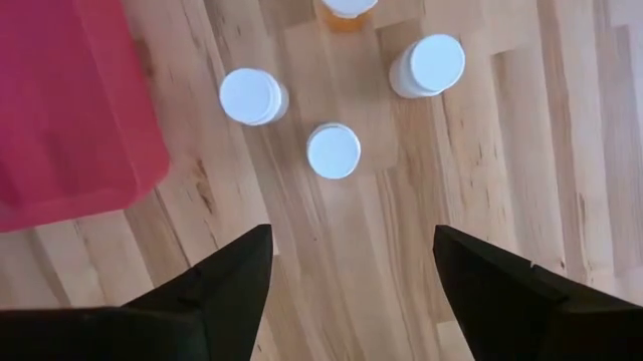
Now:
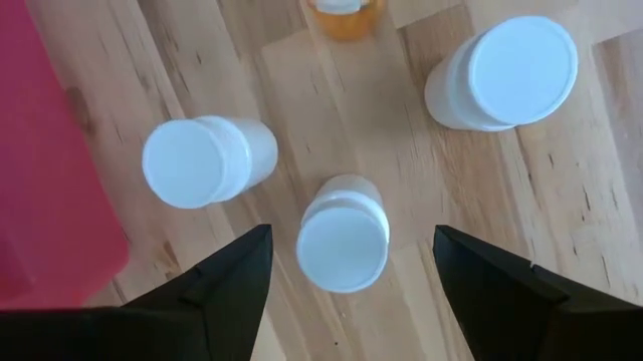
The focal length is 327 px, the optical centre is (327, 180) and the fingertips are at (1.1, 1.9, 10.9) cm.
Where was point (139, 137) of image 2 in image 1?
[187, 79]
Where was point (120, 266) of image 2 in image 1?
[161, 177]
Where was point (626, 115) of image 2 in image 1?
[506, 100]
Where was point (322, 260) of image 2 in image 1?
[323, 156]
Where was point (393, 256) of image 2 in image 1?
[359, 179]
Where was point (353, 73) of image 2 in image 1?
[344, 54]
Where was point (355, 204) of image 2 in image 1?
[344, 129]
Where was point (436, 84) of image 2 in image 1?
[395, 67]
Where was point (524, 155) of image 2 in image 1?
[446, 119]
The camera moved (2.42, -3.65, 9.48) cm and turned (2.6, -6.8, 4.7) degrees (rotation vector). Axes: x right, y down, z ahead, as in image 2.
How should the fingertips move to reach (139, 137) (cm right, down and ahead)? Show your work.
Match in image 1: (187, 79)
Lens distortion: small
With the camera's turn undone = (187, 79) rotated by (-2.6, 6.8, -4.7) degrees = (226, 109)
Disparity in x = 226 − 139 = 87 px
Pixels from centre = 226 − 327 = -101 px
Depth = (focal length × move right − pixels from centre × move ahead) / disparity = (327 × 2.42 − (-101) × 9.48) / 87 = (791.34 − (-957.48)) / 87 = 1748.82 / 87 = 20.1 cm
Right of the camera ≈ -11.7 cm
Down from the camera ≈ -2.6 cm
Offset = (right, down, depth) − fingertips = (-11.7, -2.6, 20.1) − (1.1, 1.9, 10.9) = (-12.8, -4.5, 9.2) cm
Between the fingers? no
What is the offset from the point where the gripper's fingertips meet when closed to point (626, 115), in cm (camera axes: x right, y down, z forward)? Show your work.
Match in image 1: (506, 100)
Lens distortion: small
With the camera's turn undone = (506, 100) rotated by (-2.6, 6.8, -4.7) degrees = (550, 93)
Disparity in x = 550 − 626 = -76 px
Pixels from centre = 550 − 327 = 223 px
Depth = (focal length × move right − pixels from centre × move ahead) / disparity = (327 × 2.42 − 223 × 9.48) / (-76) = (791.34 − 2114.04) / (-76) = -1322.7 / (-76) = 17.4 cm
Right of the camera ≈ 16.1 cm
Down from the camera ≈ -3.5 cm
Offset = (right, down, depth) − fingertips = (16.1, -3.5, 17.4) − (1.1, 1.9, 10.9) = (15.0, -5.4, 6.5) cm
Between the fingers? no
